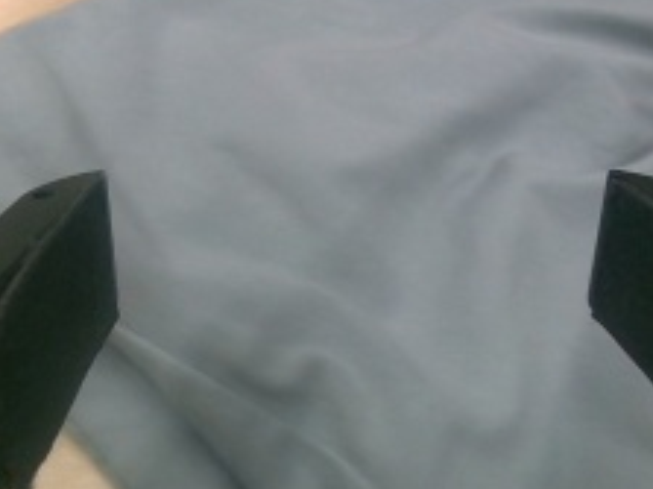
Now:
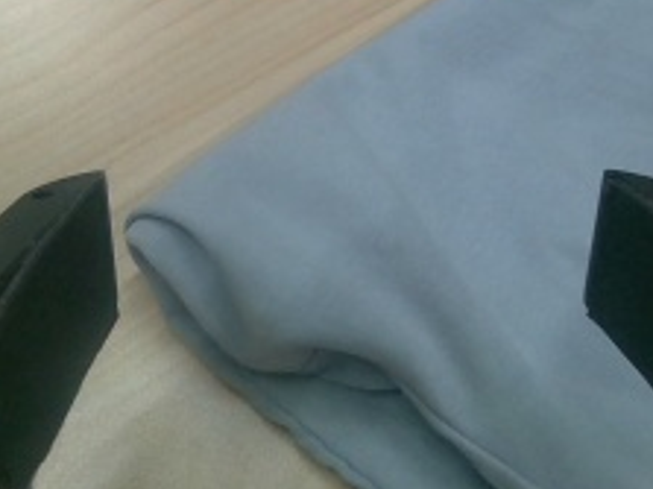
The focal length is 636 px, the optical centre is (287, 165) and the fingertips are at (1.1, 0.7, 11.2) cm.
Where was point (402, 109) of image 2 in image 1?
[108, 45]
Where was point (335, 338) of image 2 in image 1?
out of view
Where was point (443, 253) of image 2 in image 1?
[105, 157]
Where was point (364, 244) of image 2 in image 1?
[13, 150]
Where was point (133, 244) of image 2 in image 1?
out of view
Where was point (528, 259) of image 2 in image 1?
[198, 163]
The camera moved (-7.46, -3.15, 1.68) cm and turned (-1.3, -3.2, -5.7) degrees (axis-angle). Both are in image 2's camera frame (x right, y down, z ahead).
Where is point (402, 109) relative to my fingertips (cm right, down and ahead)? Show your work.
In image 1: (108, 45)
Lens distortion: small
Corrected for the turn = (108, 45) rotated by (1.3, 3.2, 5.7) degrees = (158, 16)
Shift in x = 158 − 402 = -244 px
Pixels from centre = 158 − 287 = -129 px
Depth = (focal length × move right − pixels from centre × move ahead) ÷ shift = (636 × (-7.46) − (-129) × 1.68) ÷ (-244) = (-4744.56 − (-216.72)) ÷ (-244) = -4527.84 ÷ (-244) = 18.6 cm
Right of the camera = (x − centre x) × depth ÷ focal length = (402 − 287) × 18.6 ÷ 636 = 3.4 cm
Down from the camera = (y − centre y) × depth ÷ focal length = (109 − 165) × 18.6 ÷ 636 = -1.6 cm
From the fingertips = (right, down, depth) − fingertips = (3.4, -1.6, 18.6) − (1.1, 0.7, 11.2) = (2.3, -2.3, 7.4) cm
If I closed now, would that point be between the fingertips? no
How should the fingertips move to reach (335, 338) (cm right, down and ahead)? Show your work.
In image 1: out of view, so can't triangulate
Estimated depth ≈ 13.6 cm
Right of the camera = (x − centre x) × depth ÷ focal length = (335 − 287) × 13.6 ÷ 636 = 1.0 cm
Down from the camera = (y − centre y) × depth ÷ focal length = (338 − 165) × 13.6 ÷ 636 = 3.7 cm
From the fingertips = (right, down, depth) − fingertips = (1.0, 3.7, 13.6) − (1.1, 0.7, 11.2) = (-0.1, 3.0, 2.4) cm
If I closed now, would that point be between the fingertips? no
